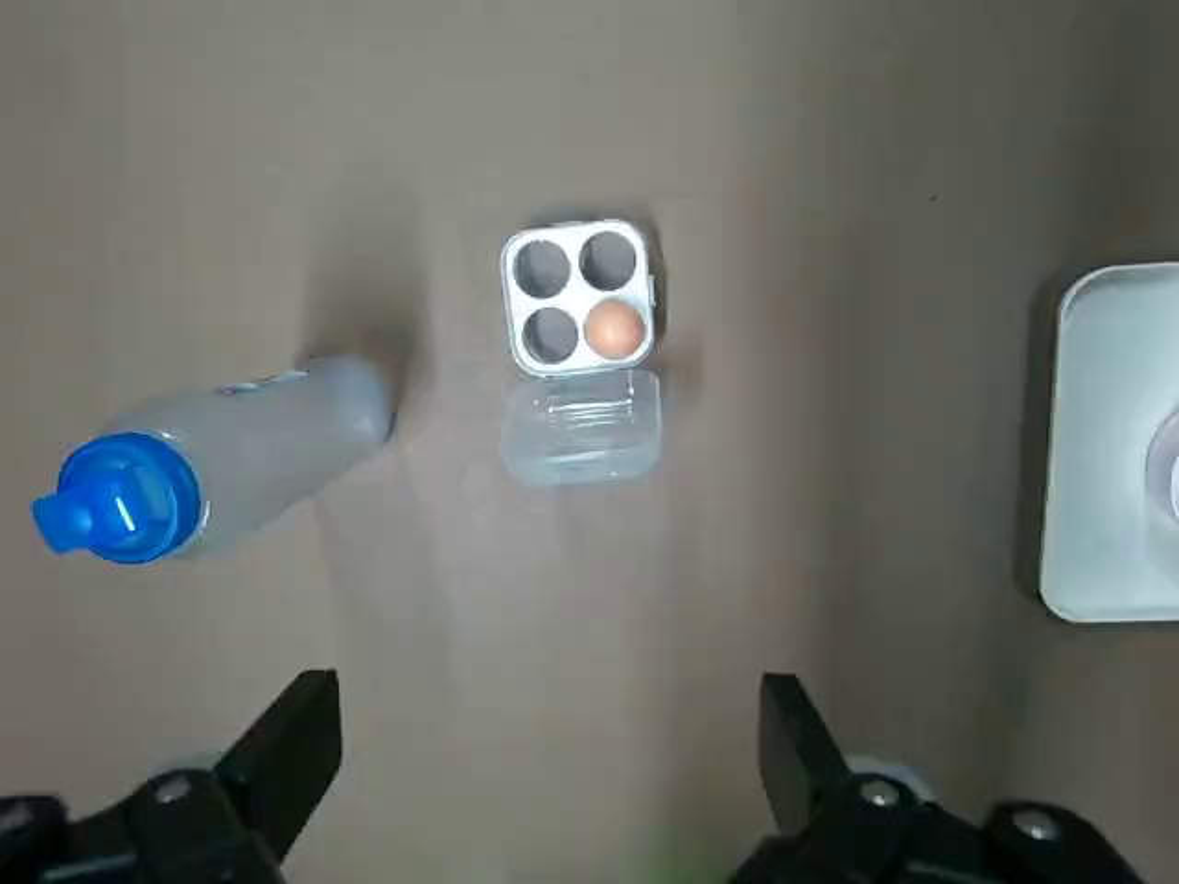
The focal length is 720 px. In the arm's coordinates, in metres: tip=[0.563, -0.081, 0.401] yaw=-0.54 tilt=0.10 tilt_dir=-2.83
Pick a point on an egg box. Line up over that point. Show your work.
Egg box: pixel (562, 267)
Spot straight below the gripper: (617, 442)
Error right in the image ≈ -0.045 m
Error up in the image ≈ 0.107 m
Image right, in the arm's axes = (cos(yaw), sin(yaw)) = (cos(-0.54), sin(-0.54)) = (0.858, -0.514)
Image up, in the arm's axes = (-sin(yaw), cos(yaw)) = (0.514, 0.858)
Move = error right × image right + error up × image up = -0.045 × (0.858, -0.514) + 0.107 × (0.514, 0.858) = (0.016, 0.115) m
Target = tip + move = (0.563, -0.081) + (0.016, 0.115) = (0.579, 0.034) m
Length of the move = √(0.016² + 0.115²) = 0.116 m
Already lined up (within 0.02 m)? 0.116 ≥ 0.02, so no
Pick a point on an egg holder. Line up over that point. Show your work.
Egg holder: pixel (583, 424)
Spot straight below the gripper: (617, 442)
Error right in the image ≈ -0.030 m
Error up in the image ≈ -0.004 m
Image right, in the arm's axes = (cos(yaw), sin(yaw)) = (cos(-0.54), sin(-0.54)) = (0.858, -0.514)
Image up, in the arm's axes = (-sin(yaw), cos(yaw)) = (0.514, 0.858)
Move = error right × image right + error up × image up = -0.030 × (0.858, -0.514) + (-0.004) × (0.514, 0.858) = (-0.028, 0.012) m
Target = tip + move = (0.563, -0.081) + (-0.028, 0.012) = (0.535, -0.069) m
Length of the move = √((-0.028)² + 0.012²) = 0.030 m
Already lined up (within 0.02 m)? 0.030 ≥ 0.02, so no
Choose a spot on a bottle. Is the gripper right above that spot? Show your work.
Bottle: pixel (186, 470)
Spot straight below the gripper: (617, 442)
Error right in the image ≈ -0.201 m
Error up in the image ≈ 0.005 m, ignoring height (the point only appears below the landing spot because of the viewpoint)
Image right, in the arm's axes = (cos(yaw), sin(yaw)) = (cos(-0.54), sin(-0.54)) = (0.858, -0.514)
Image up, in the arm's axes = (-sin(yaw), cos(yaw)) = (0.514, 0.858)
Move = error right × image right + error up × image up = -0.201 × (0.858, -0.514) + 0.005 × (0.514, 0.858) = (-0.170, 0.108) m
Target = tip + move = (0.563, -0.081) + (-0.170, 0.108) = (0.393, 0.027) m
Length of the move = √((-0.170)² + 0.108²) = 0.201 m
Lined up (within 0.02 m)? 0.201 ≥ 0.02, so no
